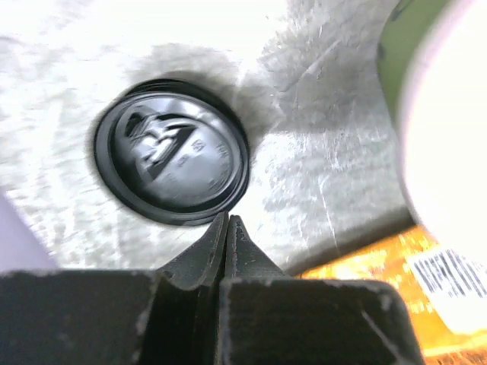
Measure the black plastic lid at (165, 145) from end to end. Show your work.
Real span ≈ 9.1 cm
Edge pixels: (120, 99), (229, 209)
Span in the image = sqrt((229 - 120)^2 + (209 - 99)^2) = 155 px
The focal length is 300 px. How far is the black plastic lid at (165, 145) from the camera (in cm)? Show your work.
Distance from the camera = focal length * real span / span in the image = 300 * 9.1 / 155 = 17.6 cm
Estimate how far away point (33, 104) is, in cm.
21.2
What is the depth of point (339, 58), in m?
0.16
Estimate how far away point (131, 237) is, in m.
0.27
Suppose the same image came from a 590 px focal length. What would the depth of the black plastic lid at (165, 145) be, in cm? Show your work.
Distance from the camera = focal length * real span / span in the image = 590 * 9.1 / 155 = 34.6 cm
